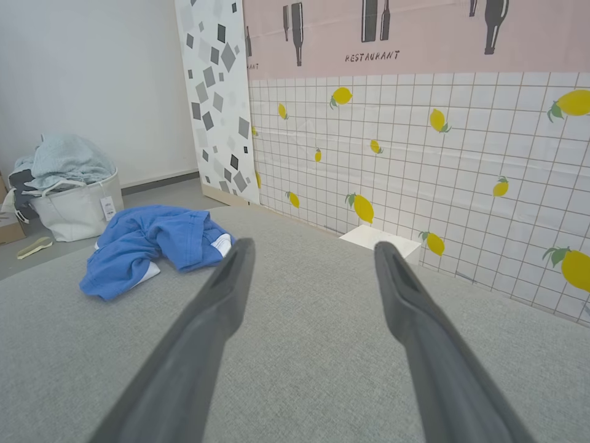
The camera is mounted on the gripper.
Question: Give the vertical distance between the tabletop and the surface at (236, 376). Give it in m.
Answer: 0.000 metres

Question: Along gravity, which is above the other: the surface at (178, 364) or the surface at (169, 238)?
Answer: The surface at (178, 364)

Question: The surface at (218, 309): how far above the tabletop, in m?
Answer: 0.161 metres

